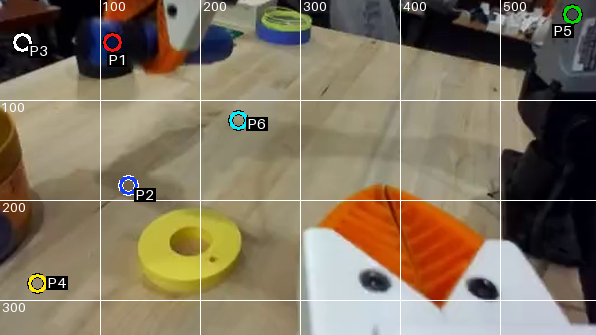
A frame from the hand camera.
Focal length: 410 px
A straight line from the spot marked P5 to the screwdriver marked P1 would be 381 mm long.
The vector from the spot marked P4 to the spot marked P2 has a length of 141 mm.
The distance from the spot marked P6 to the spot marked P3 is 3456 mm.
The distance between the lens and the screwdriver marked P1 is 342 mm.
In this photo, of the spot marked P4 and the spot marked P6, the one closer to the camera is the spot marked P4.
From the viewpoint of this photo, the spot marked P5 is 350 mm away.
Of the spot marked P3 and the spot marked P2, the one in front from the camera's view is the spot marked P2.
